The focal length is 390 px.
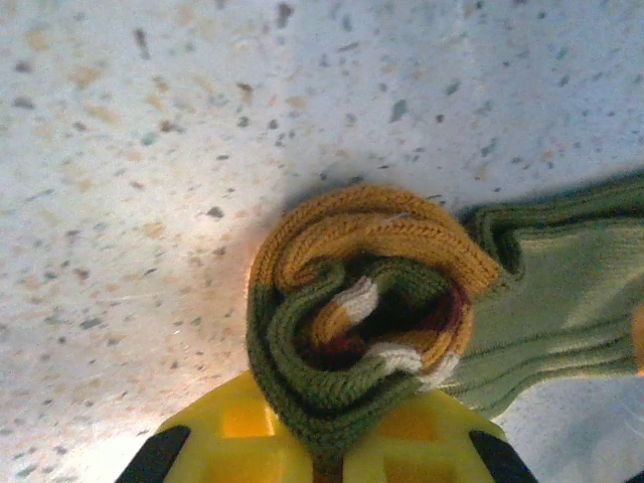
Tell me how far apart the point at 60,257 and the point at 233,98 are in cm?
4.1

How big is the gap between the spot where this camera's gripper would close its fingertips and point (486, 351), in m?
0.061

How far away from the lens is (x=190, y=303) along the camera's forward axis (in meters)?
0.085

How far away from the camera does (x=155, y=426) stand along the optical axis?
0.347 ft

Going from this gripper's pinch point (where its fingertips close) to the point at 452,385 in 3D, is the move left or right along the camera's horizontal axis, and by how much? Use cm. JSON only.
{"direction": "right", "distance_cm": 4.1}

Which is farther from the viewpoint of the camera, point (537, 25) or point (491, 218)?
point (491, 218)

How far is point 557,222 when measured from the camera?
0.353 feet

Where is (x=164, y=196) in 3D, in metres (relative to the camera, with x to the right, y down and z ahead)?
(-0.028, -0.008, 0.069)

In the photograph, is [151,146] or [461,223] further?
[461,223]

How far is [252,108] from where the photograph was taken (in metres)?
0.065

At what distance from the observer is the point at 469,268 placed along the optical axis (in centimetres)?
8.9

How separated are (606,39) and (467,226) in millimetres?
49

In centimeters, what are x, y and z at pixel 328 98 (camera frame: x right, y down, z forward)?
(0.1, -2.5, 6.9)

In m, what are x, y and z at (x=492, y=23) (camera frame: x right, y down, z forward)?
(0.031, -0.040, 0.071)

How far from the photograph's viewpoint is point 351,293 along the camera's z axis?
7.9 centimetres

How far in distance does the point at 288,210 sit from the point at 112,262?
0.035 m

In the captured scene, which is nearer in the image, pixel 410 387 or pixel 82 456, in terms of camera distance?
pixel 410 387

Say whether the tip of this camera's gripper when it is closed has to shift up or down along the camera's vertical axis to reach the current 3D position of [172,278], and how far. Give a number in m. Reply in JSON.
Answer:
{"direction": "up", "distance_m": 0.027}

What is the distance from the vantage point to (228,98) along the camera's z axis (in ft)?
0.206

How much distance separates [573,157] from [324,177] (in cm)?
6.9

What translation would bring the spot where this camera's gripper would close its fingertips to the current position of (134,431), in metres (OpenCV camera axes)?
(-0.052, 0.017, 0.011)

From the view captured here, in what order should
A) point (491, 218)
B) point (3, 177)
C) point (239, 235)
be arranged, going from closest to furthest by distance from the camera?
point (3, 177) → point (239, 235) → point (491, 218)

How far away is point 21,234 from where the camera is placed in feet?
0.210

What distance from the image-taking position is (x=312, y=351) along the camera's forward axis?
0.076 m

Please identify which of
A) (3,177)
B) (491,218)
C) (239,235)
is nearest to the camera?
(3,177)

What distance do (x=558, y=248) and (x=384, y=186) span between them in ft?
0.195

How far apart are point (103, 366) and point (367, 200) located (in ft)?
0.227
